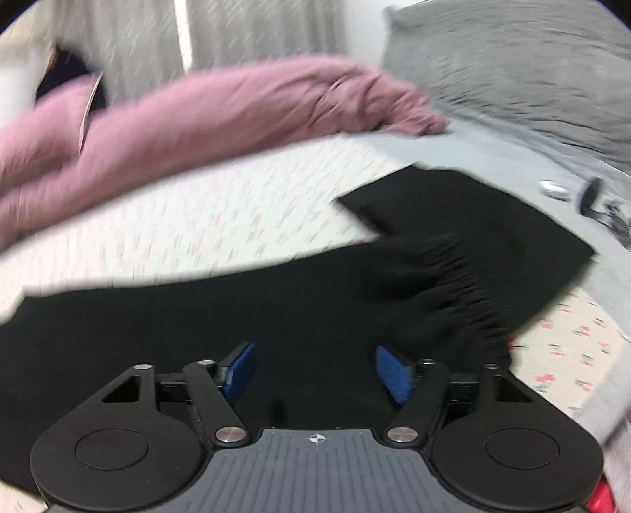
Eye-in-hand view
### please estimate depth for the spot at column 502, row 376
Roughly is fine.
Approximately 8 cm

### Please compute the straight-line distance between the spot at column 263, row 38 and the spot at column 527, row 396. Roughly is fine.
Approximately 243 cm

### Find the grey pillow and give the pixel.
column 513, row 67

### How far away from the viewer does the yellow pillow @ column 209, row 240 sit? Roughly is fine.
No yellow pillow in view

